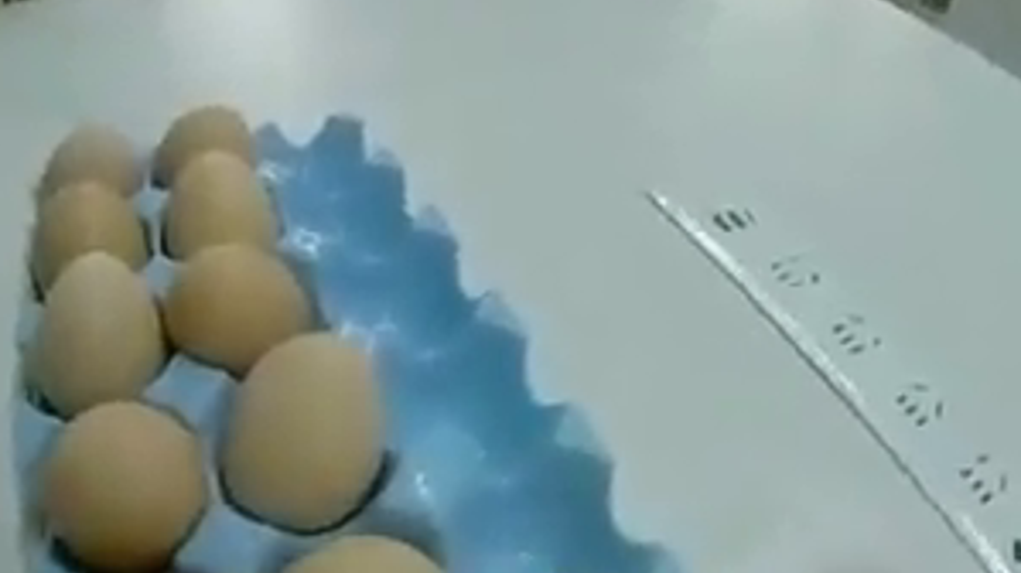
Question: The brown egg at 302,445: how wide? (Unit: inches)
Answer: About 1.5 inches.

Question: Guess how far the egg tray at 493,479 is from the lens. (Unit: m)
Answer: The camera is 0.182 meters from the egg tray at 493,479.

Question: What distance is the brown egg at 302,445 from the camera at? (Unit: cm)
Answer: 15.9 centimeters from the camera.

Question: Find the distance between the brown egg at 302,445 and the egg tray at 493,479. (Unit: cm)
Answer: Around 5.4 centimeters, point to point.

